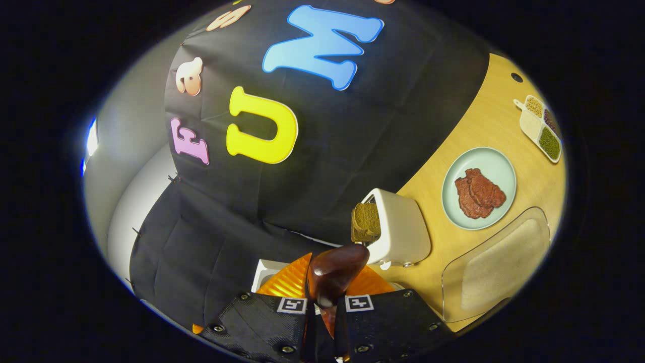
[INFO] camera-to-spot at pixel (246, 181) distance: 66 cm
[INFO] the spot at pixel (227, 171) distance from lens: 65 cm
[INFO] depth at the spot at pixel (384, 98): 35 cm
